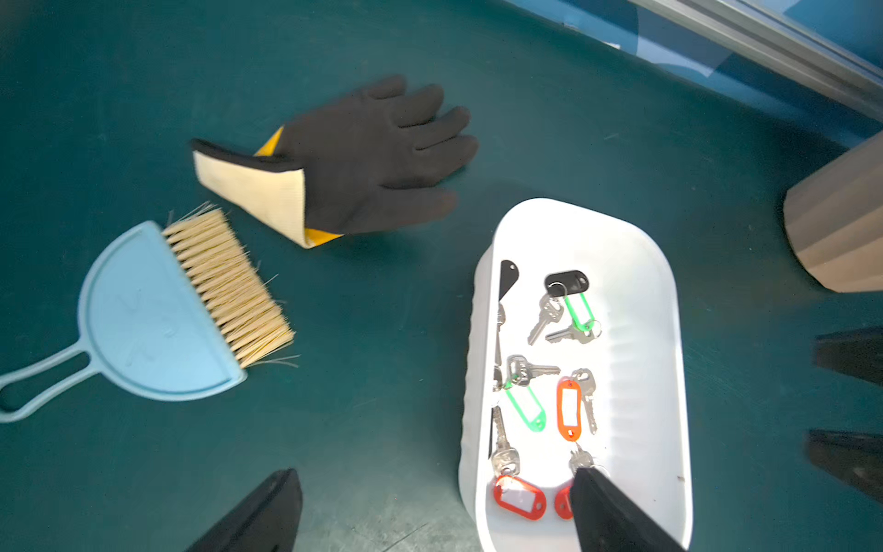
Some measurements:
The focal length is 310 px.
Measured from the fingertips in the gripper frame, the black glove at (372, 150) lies 51 mm left, 72 mm up and 204 mm forward.
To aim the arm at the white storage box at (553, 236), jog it 97 mm right and 11 mm up.
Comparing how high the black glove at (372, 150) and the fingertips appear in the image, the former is higher.
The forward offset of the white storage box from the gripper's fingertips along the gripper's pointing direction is 186 mm.
